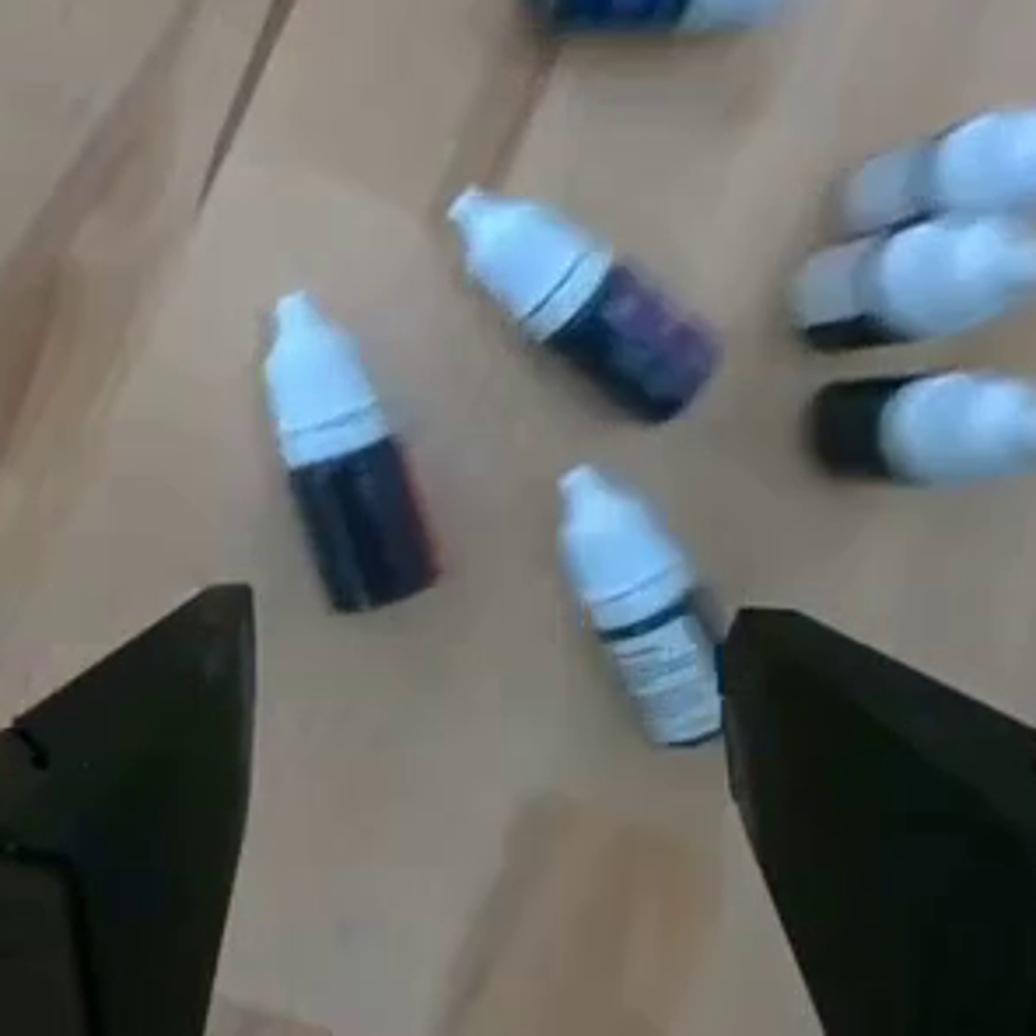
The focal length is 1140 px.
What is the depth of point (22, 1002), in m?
0.053
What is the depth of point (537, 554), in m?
0.192
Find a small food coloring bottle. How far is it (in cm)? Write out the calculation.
Position in the image: (362, 509)
Edge pixels: (289, 295), (391, 601)
Apparent span = √((391 - 289)² + (601 - 295)²) = 323 px
True span ≈ 4.8 cm
Distance = focal length × true span / apparent span = 1140 × 4.8 / 323 = 16.9 cm
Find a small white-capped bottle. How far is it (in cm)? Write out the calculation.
Position in the image: (649, 610)
Edge pixels: (577, 467), (712, 737)
Apparent span = √((712 - 577)² + (737 - 467)²) = 302 px
True span ≈ 4.9 cm
Distance = focal length × true span / apparent span = 1140 × 4.9 / 302 = 18.5 cm
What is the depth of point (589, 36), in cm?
19.4
